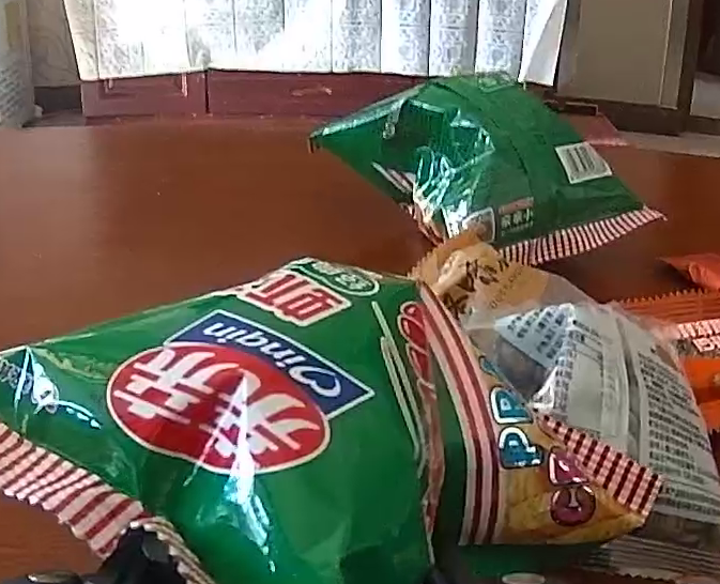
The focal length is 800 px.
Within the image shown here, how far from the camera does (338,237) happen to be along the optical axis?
15.34 inches

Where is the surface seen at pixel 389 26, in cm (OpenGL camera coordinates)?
(7.9, 63.9, -184.8)

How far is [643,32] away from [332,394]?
241.9 cm

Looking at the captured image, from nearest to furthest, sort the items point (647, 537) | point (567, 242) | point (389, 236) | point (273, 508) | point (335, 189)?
1. point (273, 508)
2. point (647, 537)
3. point (567, 242)
4. point (389, 236)
5. point (335, 189)

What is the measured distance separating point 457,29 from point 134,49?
794mm

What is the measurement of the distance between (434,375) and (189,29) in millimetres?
1879

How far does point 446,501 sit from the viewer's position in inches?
5.59

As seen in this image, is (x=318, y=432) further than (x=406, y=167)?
No

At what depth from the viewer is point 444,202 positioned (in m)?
0.349

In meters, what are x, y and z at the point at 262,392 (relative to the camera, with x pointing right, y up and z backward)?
(-0.015, -0.015, -0.120)

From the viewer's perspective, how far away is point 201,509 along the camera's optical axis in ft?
0.369

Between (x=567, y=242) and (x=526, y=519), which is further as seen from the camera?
(x=567, y=242)

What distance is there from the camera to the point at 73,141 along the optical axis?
531mm

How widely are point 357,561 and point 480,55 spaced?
189.7 centimetres

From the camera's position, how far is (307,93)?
1.948 m

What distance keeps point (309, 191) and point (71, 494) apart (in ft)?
1.123

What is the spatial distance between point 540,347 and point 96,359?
140 mm

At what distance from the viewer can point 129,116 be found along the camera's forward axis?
1.969m

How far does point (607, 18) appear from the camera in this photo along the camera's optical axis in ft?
7.270

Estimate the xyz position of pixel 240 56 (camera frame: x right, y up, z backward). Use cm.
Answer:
(-28.6, 58.5, -189.5)

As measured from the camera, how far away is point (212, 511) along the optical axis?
0.366 ft

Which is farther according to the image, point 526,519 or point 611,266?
point 611,266

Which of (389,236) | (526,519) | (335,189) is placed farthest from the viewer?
(335,189)
